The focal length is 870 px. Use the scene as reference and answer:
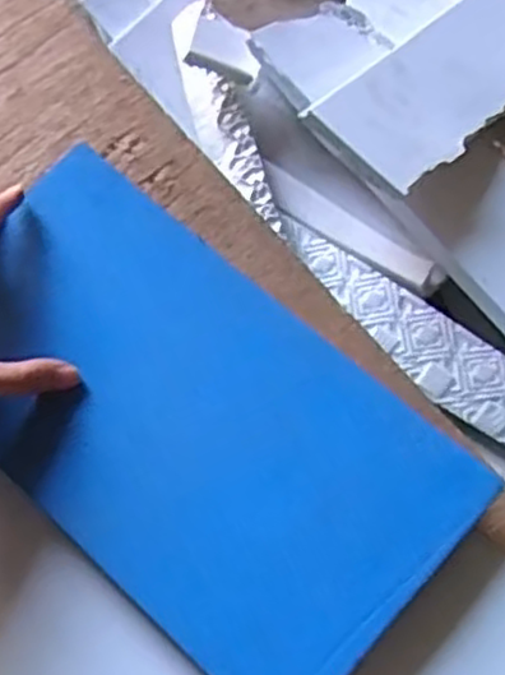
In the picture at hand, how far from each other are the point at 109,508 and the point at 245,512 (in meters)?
0.07

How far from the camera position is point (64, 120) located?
20.53 inches

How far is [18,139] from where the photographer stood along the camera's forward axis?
51.8 centimetres

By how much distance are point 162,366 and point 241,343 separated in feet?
0.13

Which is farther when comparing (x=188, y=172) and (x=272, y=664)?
(x=188, y=172)

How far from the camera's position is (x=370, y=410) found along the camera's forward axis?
417 mm

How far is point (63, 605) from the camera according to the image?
404mm

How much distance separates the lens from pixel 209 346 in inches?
17.04

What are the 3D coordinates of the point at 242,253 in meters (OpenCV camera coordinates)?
(-0.005, -0.047, 0.483)

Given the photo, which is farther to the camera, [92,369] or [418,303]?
[418,303]

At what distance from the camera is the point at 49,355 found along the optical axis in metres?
0.43

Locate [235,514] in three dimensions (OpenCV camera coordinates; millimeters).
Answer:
(-8, 84, 412)

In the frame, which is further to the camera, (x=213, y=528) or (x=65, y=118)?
(x=65, y=118)

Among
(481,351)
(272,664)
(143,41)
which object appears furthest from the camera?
(143,41)

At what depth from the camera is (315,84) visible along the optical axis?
52.5cm

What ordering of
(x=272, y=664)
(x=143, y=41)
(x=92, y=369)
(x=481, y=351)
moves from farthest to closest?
1. (x=143, y=41)
2. (x=481, y=351)
3. (x=92, y=369)
4. (x=272, y=664)

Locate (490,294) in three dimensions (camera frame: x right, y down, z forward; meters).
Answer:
(0.136, -0.025, 0.494)

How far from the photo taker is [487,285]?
495mm

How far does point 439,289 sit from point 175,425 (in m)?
0.18

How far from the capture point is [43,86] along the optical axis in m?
0.53

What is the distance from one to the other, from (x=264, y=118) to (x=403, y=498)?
27.0 cm

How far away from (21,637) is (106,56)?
338 mm

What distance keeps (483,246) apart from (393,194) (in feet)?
0.22
